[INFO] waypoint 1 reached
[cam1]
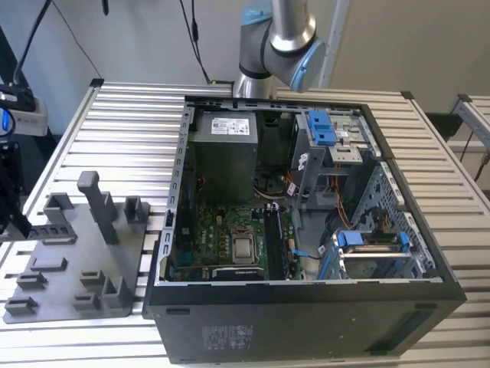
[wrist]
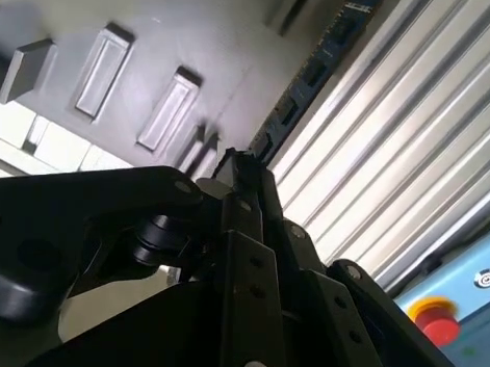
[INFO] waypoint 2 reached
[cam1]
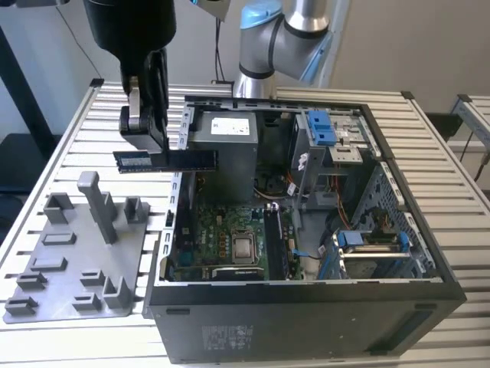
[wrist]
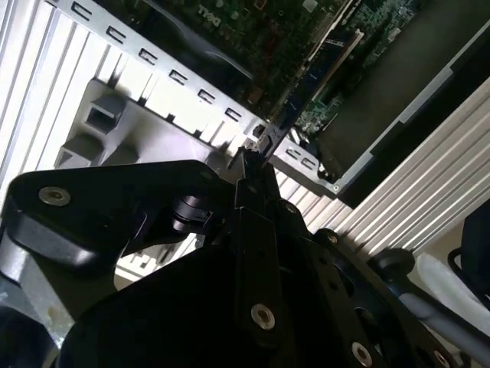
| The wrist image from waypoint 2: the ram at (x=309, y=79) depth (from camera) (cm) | 14.4 |
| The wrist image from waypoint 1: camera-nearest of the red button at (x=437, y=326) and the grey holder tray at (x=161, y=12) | grey holder tray |
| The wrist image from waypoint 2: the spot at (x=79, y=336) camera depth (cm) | 5.1 |
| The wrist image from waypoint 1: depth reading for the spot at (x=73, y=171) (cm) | 28.8 |
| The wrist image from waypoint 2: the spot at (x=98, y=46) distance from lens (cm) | 34.3 |
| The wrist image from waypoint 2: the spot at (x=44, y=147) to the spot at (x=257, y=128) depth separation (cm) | 18.4 |
